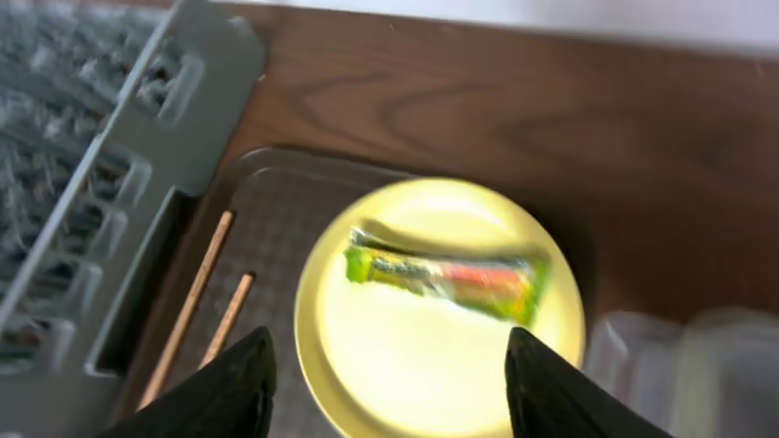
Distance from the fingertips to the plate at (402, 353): 0.183m.
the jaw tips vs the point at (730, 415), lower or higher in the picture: Higher.
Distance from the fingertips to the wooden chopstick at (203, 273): 0.265m.
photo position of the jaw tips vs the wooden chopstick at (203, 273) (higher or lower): Lower.
